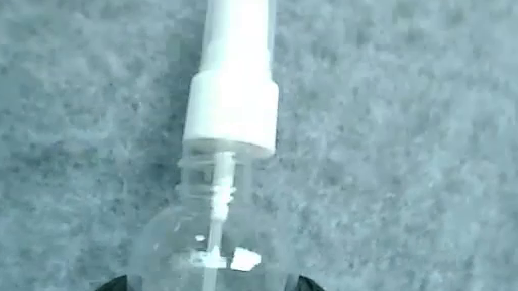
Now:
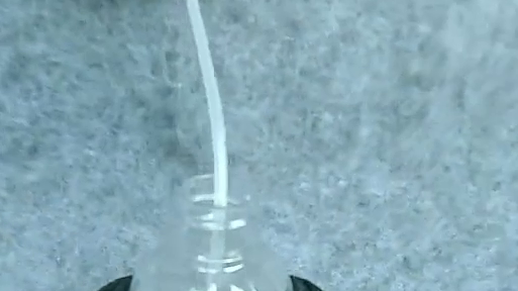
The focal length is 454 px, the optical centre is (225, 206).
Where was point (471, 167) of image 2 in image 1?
out of view
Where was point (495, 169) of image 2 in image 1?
out of view
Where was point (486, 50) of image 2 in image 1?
out of view
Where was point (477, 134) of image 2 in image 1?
out of view
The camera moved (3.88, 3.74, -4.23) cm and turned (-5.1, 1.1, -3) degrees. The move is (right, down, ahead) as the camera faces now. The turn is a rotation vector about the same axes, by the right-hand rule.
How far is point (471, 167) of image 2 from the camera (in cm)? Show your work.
Same point in image 1: out of view, so can't triangulate
Depth by eye ≈ 18.6 cm
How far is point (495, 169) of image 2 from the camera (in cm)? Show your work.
Same point in image 1: out of view, so can't triangulate
Depth by eye ≈ 18.8 cm
